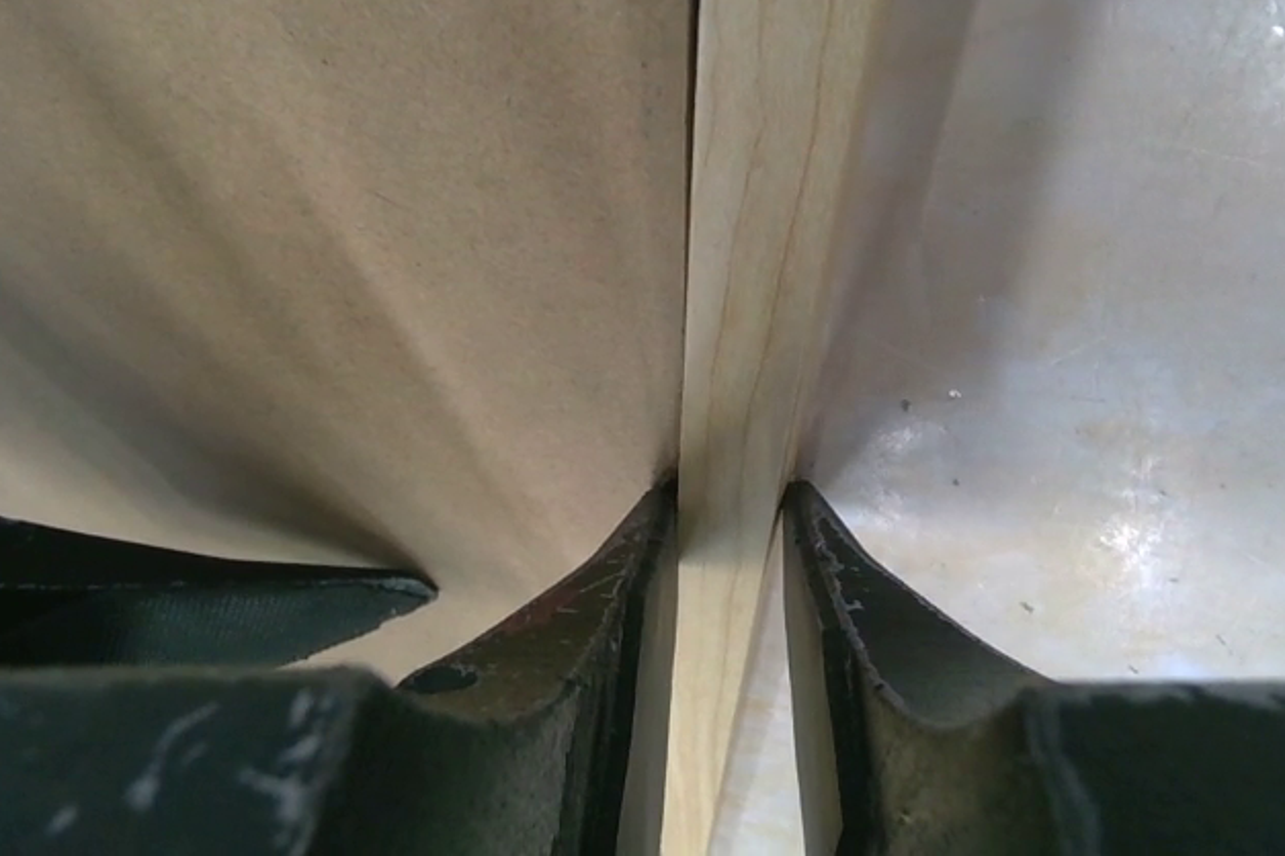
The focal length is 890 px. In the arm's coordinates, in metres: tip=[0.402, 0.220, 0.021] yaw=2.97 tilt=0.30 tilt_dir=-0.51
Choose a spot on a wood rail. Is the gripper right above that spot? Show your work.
Wood rail: pixel (779, 181)
Going straight down, the gripper lands at: (733, 492)
Offset right in the picture ≈ 0.007 m
Offset up in the picture ≈ 0.064 m
Picture right, in the arm's axes = (cos(yaw), sin(yaw)) = (cos(2.97), sin(2.97)) = (-0.985, 0.171)
Picture up, in the arm's axes = (-sin(yaw), cos(yaw)) = (-0.171, -0.985)
Move = offset right × picture right + offset up × picture up = 0.007 × (-0.985, 0.171) + 0.064 × (-0.171, -0.985) = (-0.018, -0.062) m
New position = tip + move = (0.402, 0.220) + (-0.018, -0.062) = (0.384, 0.158) m
Distance to move = √((-0.018)² + (-0.062)²) = 0.065 m
Lined up (within 0.02 m)? 0.065 ≥ 0.02, so no
